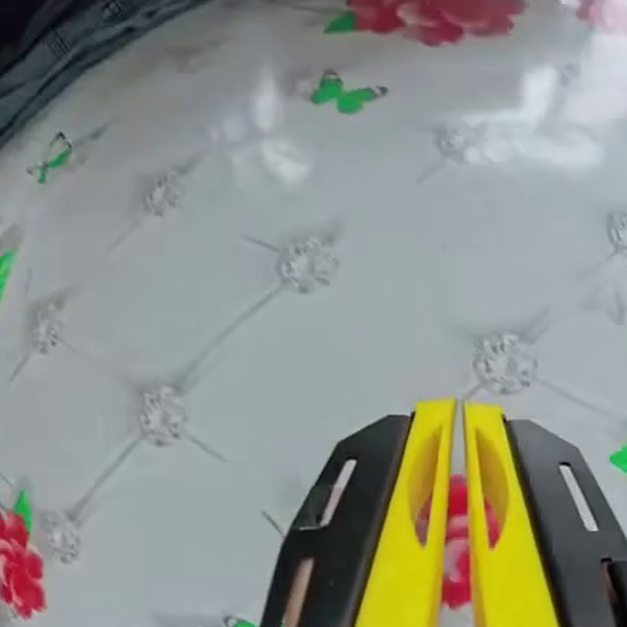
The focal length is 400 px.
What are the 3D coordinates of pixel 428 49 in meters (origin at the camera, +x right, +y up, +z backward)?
(0.074, 0.222, -0.296)

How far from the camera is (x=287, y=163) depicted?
0.924 feet

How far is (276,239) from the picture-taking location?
0.866 feet

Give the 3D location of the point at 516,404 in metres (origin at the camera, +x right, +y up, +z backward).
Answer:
(0.111, -0.049, -0.200)

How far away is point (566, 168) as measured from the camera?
9.31 inches

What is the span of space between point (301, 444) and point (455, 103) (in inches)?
10.08

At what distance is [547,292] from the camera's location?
8.42 inches

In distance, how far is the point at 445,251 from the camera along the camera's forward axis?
0.774 ft

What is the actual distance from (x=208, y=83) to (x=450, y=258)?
0.856 feet

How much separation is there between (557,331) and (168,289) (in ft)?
0.815

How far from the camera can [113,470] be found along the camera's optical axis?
0.814ft

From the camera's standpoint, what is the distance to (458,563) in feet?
0.585

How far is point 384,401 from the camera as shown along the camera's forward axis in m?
0.218

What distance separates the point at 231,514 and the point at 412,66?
1.111 ft

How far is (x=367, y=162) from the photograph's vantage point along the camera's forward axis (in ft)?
0.879

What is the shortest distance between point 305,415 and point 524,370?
12.9cm

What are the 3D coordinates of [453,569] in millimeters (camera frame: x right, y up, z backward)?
(67, -136, -177)

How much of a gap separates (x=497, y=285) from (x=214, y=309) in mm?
174
